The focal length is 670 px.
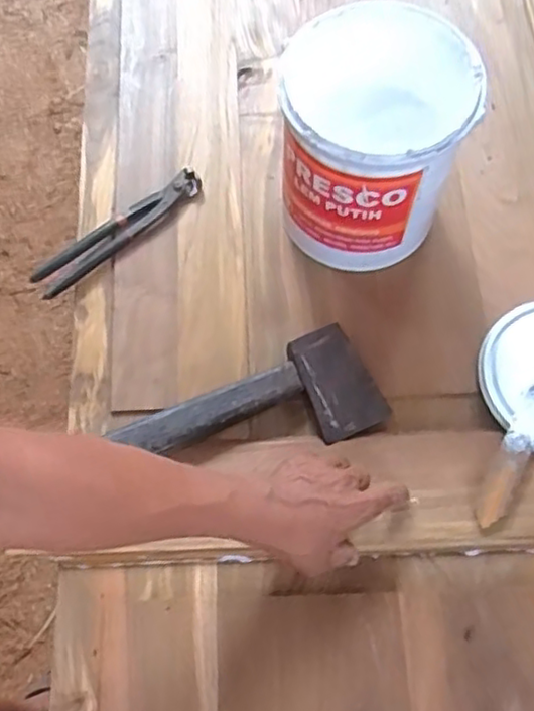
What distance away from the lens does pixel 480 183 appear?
0.800m

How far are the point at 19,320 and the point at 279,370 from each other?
3.372ft

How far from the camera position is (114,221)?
0.770 metres

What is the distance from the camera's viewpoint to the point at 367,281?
0.763m

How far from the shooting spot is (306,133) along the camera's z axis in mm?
602

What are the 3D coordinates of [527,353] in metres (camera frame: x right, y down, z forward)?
(0.264, 0.000, 0.689)

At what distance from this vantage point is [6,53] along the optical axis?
1885 millimetres

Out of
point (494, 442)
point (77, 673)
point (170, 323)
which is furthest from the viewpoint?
point (170, 323)

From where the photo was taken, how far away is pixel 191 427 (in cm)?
64.8

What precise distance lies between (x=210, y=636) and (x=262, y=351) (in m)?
0.291

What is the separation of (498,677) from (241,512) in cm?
28.3

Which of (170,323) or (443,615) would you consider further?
(170,323)

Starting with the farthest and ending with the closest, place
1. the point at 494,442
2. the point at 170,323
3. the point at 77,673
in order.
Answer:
the point at 170,323, the point at 494,442, the point at 77,673

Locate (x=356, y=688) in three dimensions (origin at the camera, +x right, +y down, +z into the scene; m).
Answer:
(0.078, 0.294, 0.577)

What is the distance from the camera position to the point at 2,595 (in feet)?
4.083

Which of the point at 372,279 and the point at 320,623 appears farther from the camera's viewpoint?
the point at 372,279

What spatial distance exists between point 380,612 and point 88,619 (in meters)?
0.271

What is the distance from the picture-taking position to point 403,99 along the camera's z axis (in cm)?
70.3

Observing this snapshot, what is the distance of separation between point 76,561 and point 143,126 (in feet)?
1.737

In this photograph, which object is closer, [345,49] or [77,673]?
[77,673]

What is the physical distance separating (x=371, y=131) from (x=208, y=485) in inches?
16.72

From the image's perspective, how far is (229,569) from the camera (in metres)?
0.629

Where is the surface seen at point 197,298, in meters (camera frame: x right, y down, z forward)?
(-0.077, -0.061, 0.739)
